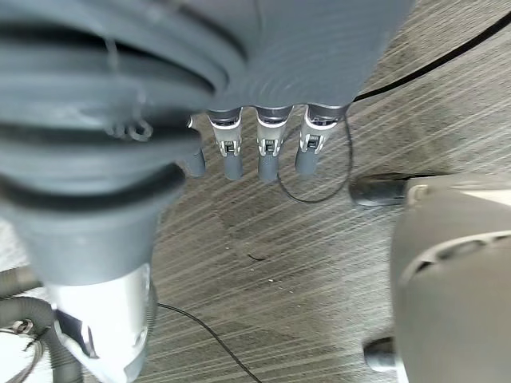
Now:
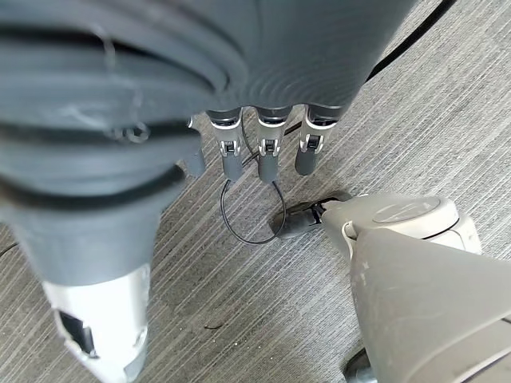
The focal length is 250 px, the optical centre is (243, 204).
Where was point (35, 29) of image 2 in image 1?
on the gripper
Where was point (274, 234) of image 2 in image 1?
[349, 195]
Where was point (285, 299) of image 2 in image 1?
[334, 260]
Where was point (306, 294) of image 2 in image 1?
[357, 264]
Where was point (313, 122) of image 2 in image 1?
on the gripper
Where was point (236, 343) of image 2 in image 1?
[271, 280]
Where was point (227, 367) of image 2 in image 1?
[255, 297]
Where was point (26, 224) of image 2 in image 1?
on the gripper
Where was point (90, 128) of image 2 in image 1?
on the gripper
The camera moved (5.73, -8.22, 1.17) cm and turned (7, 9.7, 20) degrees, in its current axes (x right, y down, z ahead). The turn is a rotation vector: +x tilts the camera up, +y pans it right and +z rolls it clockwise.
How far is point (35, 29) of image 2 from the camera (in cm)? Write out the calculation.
In image 1: it moves with the camera, so can't triangulate
Estimated depth ≈ 3.5 cm
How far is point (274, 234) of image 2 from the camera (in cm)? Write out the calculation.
In image 1: (349, 195)
Lens distortion: small
Without the rotation = (349, 195) rotated by (-7, -9.7, -20) degrees = (299, 198)
Shift in y = 198 - 234 = -36 px
Pixels from centre = 198 - 204 = -6 px
Depth = (focal length * move down - pixels from centre * move ahead) / shift = (250 * (-8.22) - (-6) * 1.17) / (-36) = (-2055 - (-7.02)) / (-36) = -2047.98 / (-36) = 56.9 cm
